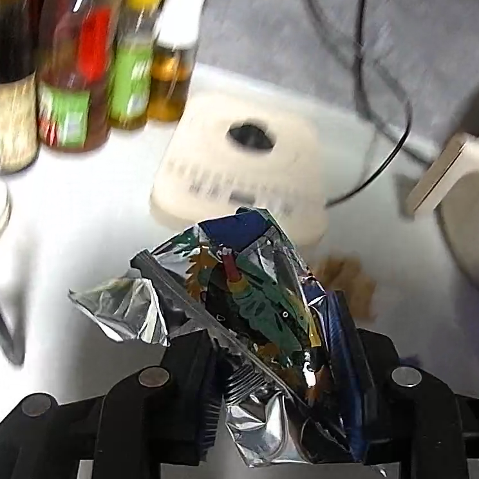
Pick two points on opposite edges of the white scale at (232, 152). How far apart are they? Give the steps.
True span ≈ 17.2 cm
Opposite edges: (165, 154), (321, 180)
Span in pixels = √((321 - 165)² + (180 - 154)²) = 158 px
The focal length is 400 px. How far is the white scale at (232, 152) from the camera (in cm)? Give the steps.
Depth = focal length · true span / span in pixels = 400 · 17.2 / 158 = 43.5 cm
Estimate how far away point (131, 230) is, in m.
0.343
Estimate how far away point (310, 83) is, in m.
0.515
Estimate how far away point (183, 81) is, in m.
0.457
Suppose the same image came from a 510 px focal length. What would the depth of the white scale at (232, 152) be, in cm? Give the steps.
Depth = focal length · true span / span in pixels = 510 · 17.2 / 158 = 55.5 cm
